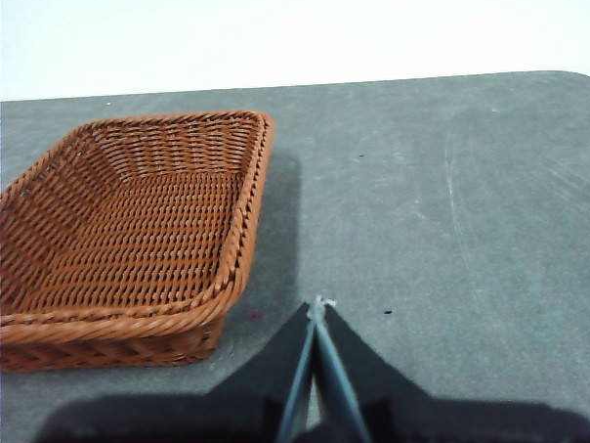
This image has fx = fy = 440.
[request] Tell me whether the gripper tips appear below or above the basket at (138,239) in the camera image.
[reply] Below
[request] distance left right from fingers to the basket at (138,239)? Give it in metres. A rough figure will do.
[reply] Left 0.15m
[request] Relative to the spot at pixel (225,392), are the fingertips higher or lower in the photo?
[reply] Higher
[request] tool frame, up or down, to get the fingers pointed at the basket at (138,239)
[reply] Down
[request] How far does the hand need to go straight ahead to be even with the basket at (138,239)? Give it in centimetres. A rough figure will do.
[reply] 21cm
